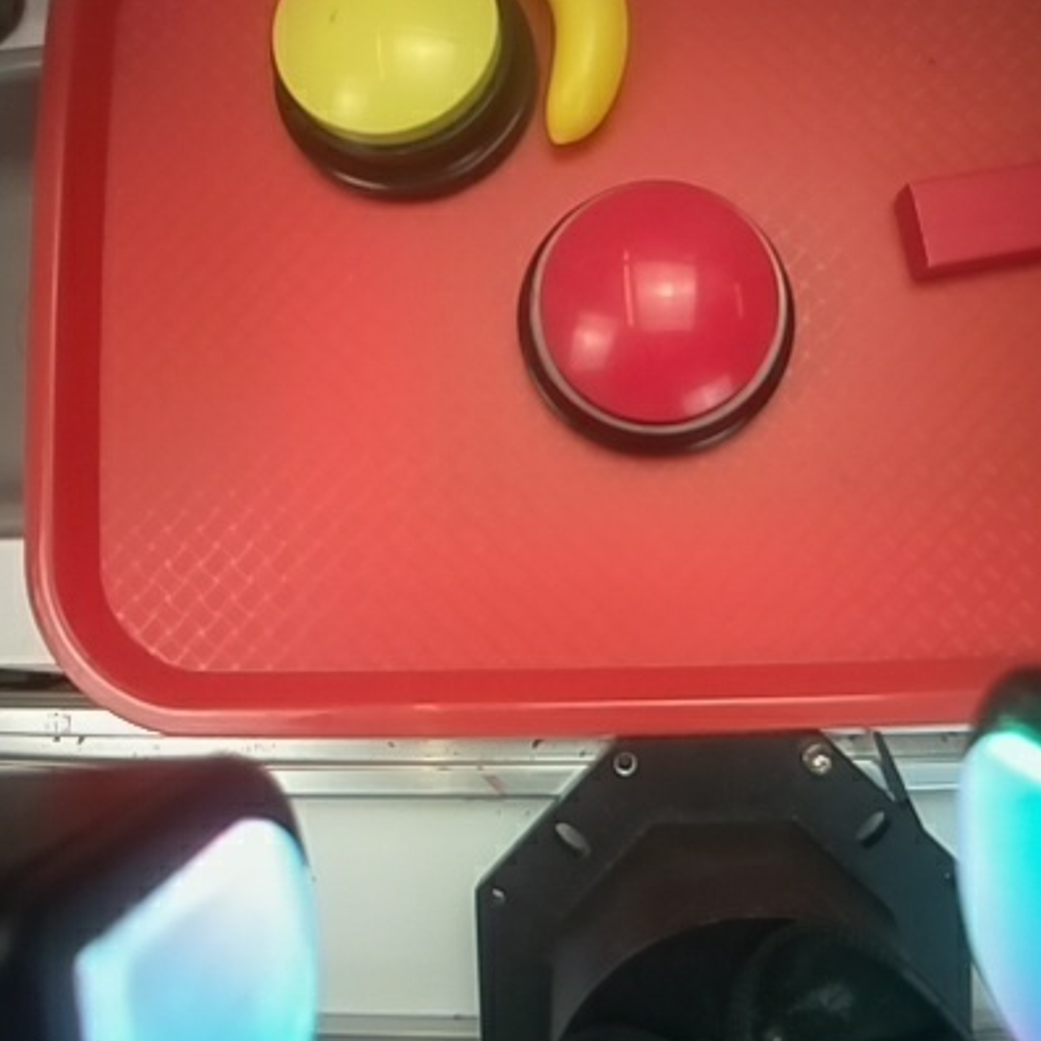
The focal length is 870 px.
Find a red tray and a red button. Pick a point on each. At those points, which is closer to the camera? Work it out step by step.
Red tray: pixel (371, 489), depth ≈ 29.6 cm
Red button: pixel (659, 313), depth ≈ 26.6 cm
Depths: 26.6 < 29.6
Closer: red button
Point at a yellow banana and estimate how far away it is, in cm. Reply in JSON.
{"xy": [572, 3], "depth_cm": 28.4}
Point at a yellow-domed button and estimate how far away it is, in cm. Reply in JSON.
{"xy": [397, 53], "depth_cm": 26.7}
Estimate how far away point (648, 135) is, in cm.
30.1
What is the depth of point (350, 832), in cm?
30.6
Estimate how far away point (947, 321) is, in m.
0.301
